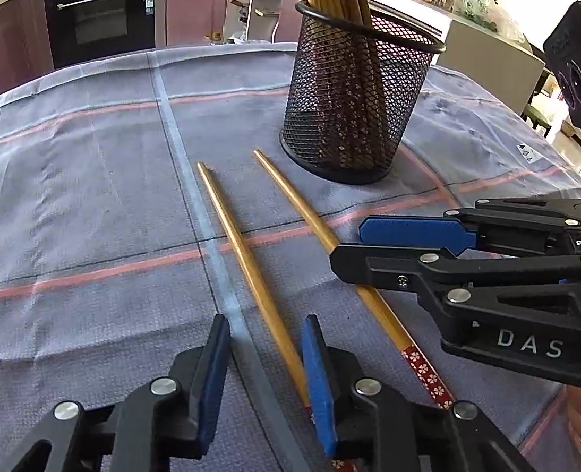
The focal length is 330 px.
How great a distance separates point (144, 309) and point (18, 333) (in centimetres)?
6.3

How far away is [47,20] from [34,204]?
7.462ft

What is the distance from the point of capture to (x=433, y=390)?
12.3 centimetres

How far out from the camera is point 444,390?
123 millimetres

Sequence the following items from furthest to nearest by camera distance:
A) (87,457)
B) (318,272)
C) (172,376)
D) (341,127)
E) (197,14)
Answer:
(197,14)
(341,127)
(318,272)
(172,376)
(87,457)

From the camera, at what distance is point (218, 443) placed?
0.320 feet

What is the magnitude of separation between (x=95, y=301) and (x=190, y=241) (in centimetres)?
5.4

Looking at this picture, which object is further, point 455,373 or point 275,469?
point 455,373

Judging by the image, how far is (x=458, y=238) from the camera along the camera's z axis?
0.456 ft

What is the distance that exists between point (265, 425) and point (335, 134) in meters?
0.153

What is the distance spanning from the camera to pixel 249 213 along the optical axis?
170 millimetres

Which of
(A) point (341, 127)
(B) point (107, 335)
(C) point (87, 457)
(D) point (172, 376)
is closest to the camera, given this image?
(C) point (87, 457)

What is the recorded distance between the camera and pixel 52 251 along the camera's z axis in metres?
0.131

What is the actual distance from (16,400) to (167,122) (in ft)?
0.650

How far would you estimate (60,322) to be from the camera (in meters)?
0.111

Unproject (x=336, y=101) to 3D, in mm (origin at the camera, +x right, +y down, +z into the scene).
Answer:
(26, -74, 168)

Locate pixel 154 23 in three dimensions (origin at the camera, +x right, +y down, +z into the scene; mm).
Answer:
(-898, -1478, 1762)

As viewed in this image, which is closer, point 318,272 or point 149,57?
point 318,272

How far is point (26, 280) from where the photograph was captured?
0.385 ft

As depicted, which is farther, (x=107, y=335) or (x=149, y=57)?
(x=149, y=57)

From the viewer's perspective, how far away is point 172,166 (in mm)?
184

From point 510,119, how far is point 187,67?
16.81 inches

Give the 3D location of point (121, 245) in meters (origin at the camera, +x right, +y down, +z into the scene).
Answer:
(-0.081, 0.004, 0.143)
